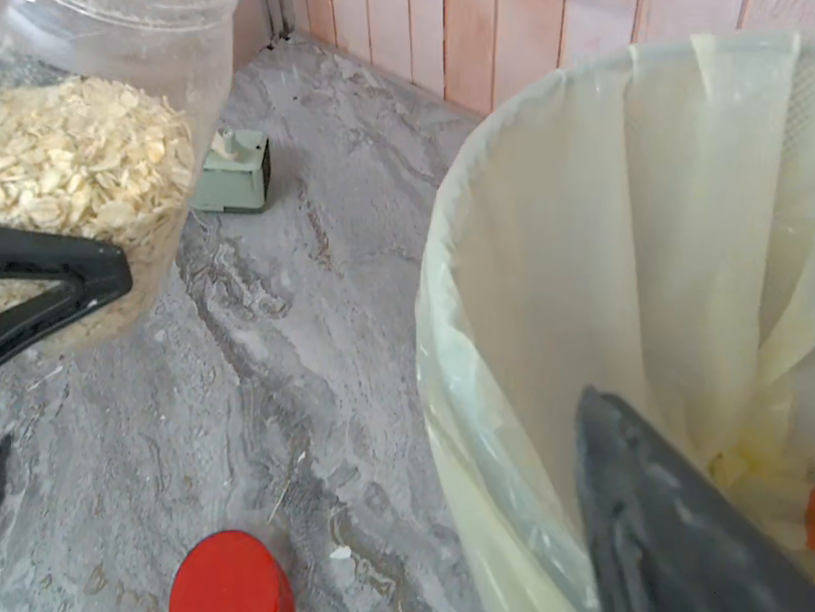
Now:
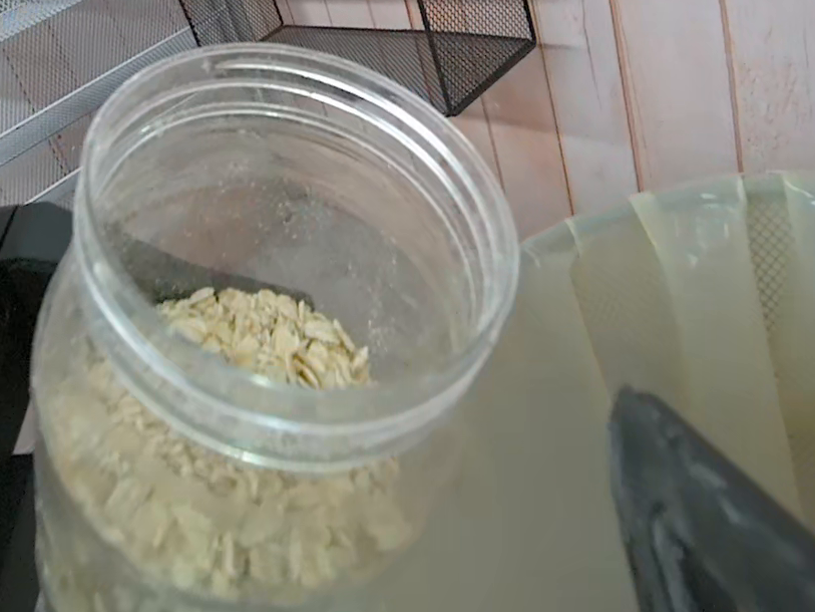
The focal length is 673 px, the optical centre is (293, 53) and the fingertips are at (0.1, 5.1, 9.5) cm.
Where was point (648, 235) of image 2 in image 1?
[701, 70]
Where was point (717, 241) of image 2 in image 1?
[763, 83]
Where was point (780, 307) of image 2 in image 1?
[796, 148]
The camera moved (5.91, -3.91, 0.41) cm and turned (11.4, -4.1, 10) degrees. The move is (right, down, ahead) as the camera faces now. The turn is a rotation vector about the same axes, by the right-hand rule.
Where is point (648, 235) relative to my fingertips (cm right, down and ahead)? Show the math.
Same point in image 1: (701, 70)
Lens distortion: small
Corrected for the turn = (701, 70) rotated by (-11.4, 4.1, -10) degrees = (785, 129)
Parallax in x = 785 - 648 = 137 px
Pixels from centre = 785 - 293 = 492 px
Depth = (focal length · move right - pixels from centre · move ahead) / parallax = (673 · 5.91 - 492 · 0.41) / 137 = (3977.43 - 201.72) / 137 = 3775.71 / 137 = 27.6 cm
Right of the camera ≈ 14.6 cm
Down from the camera ≈ 7.0 cm
Offset = (right, down, depth) - fingertips = (14.6, 7.0, 27.6) - (0.1, 5.1, 9.5) = (14.5, 1.9, 18.1) cm
Would the fingertips close on that exact spot? no
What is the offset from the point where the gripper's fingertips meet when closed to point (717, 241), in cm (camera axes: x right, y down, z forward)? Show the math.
Same point in image 1: (763, 83)
Lens distortion: small
Corrected for the turn = (763, 83) rotated by (-11.4, 4.1, -10) degrees = (858, 131)
Parallax in x = 858 - 717 = 141 px
Pixels from centre = 858 - 293 = 565 px
Depth = (focal length · move right - pixels from centre · move ahead) / parallax = (673 · 5.91 - 565 · 0.41) / 141 = (3977.43 - 231.65) / 141 = 3745.78 / 141 = 26.6 cm
Right of the camera ≈ 16.8 cm
Down from the camera ≈ 7.0 cm
Offset = (right, down, depth) - fingertips = (16.8, 7.0, 26.6) - (0.1, 5.1, 9.5) = (16.7, 1.9, 17.1) cm
Would the fingertips close on that exact spot? no
